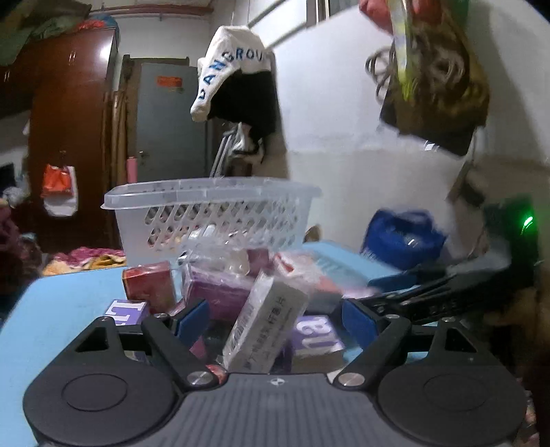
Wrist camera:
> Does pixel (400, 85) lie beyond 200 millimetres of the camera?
yep
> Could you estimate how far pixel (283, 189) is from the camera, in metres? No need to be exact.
0.30 metres
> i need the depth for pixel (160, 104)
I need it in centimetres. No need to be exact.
213 centimetres
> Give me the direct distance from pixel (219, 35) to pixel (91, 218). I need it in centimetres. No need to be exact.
181 centimetres
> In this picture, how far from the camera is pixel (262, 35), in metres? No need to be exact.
1.29 metres
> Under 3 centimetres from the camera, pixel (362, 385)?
nope
